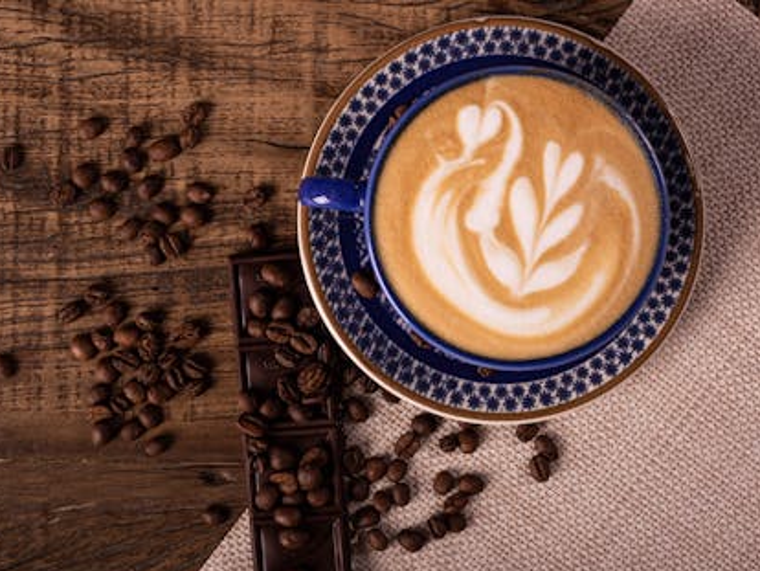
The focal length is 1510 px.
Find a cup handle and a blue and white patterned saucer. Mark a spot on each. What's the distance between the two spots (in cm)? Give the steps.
Cup handle: at (331, 193), depth ≈ 53.6 cm
Blue and white patterned saucer: at (349, 245), depth ≈ 57.6 cm
Offset across the image ≈ 1.8 cm
Depth offset = 57.6 − 53.6 = 4.0 cm
Straight-line distance = √(offset across the image² + depth offset²) = √(1.8² + 4.0²) = 4.4 cm
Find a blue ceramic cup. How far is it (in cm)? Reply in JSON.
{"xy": [368, 199], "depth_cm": 52.9}
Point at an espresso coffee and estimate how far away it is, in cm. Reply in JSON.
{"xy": [514, 215], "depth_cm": 52.4}
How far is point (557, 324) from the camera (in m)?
0.534
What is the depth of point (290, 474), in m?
0.617
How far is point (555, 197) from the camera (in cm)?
52.4
